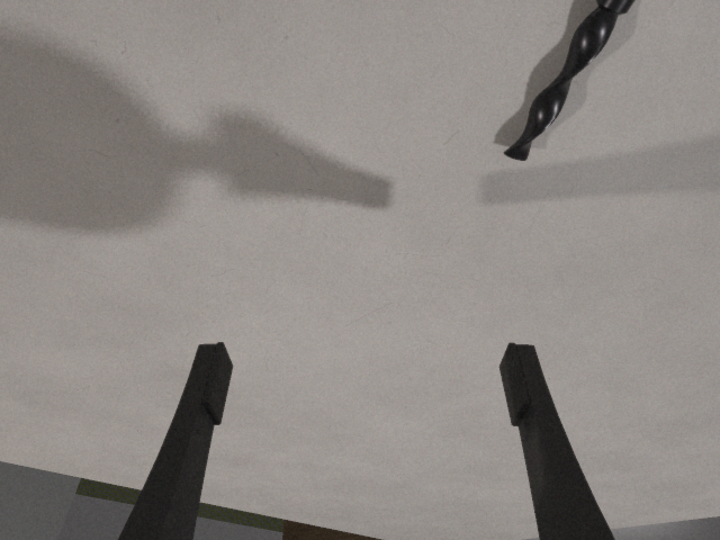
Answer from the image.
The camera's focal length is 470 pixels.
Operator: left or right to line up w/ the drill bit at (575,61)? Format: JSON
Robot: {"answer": "right"}
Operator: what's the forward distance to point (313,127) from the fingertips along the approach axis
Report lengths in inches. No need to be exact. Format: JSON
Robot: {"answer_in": 2}
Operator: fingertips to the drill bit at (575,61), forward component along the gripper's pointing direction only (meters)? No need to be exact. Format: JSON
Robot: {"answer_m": 0.04}
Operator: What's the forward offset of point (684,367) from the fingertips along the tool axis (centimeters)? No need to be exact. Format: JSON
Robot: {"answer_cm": 5}
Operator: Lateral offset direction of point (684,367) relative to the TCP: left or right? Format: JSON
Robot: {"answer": "right"}
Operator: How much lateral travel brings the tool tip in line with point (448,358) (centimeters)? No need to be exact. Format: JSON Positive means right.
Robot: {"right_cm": 4}
